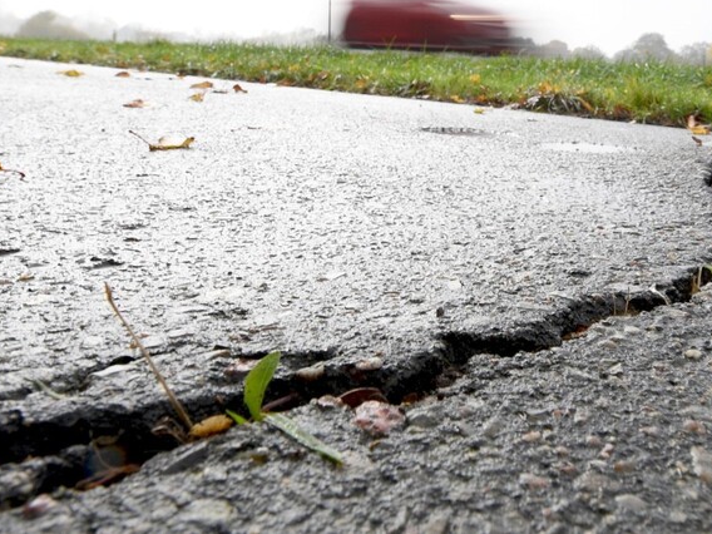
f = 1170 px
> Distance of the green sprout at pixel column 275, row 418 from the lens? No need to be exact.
Roughly 0.43 m from the viewpoint.
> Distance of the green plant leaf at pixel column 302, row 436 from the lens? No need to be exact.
Roughly 0.42 m from the viewpoint.
